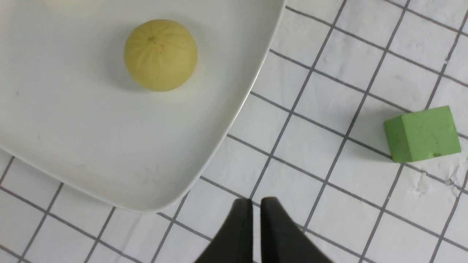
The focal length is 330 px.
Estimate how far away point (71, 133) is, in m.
0.269
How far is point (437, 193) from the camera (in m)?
0.258
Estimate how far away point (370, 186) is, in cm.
26.1
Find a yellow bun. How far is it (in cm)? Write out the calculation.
Position in the image: (161, 53)
Edge pixels: (124, 55), (197, 55)
Span in pixels = 197 - 124 = 73 px
True span ~ 5.2 cm
Distance = focal length * true span / span in pixels = 330 * 5.2 / 73 = 23.5 cm
